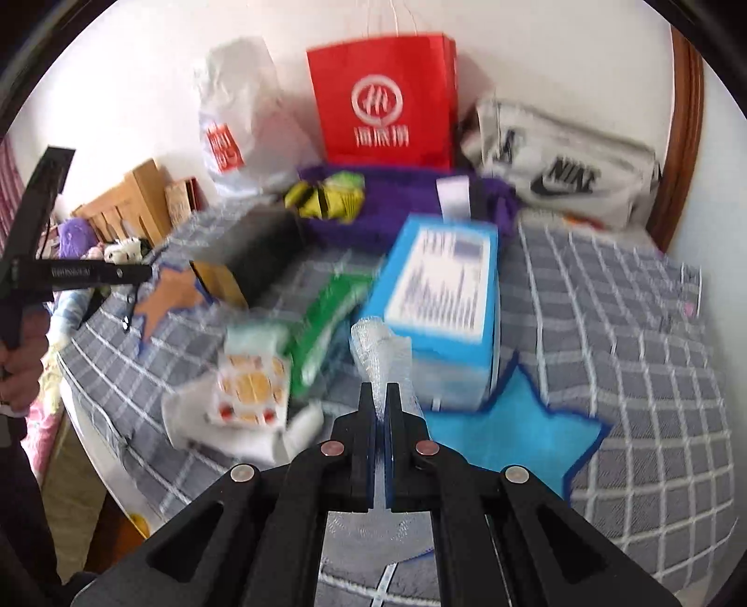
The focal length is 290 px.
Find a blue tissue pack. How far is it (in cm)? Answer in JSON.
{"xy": [434, 292], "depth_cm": 19.7}
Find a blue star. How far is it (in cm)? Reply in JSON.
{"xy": [514, 428], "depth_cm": 17.7}
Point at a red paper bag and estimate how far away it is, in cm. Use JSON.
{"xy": [385, 93], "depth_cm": 35.2}
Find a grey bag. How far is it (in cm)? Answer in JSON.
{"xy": [564, 167], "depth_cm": 32.6}
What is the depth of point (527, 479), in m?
0.061
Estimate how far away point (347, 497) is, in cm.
6.5
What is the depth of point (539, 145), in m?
0.326
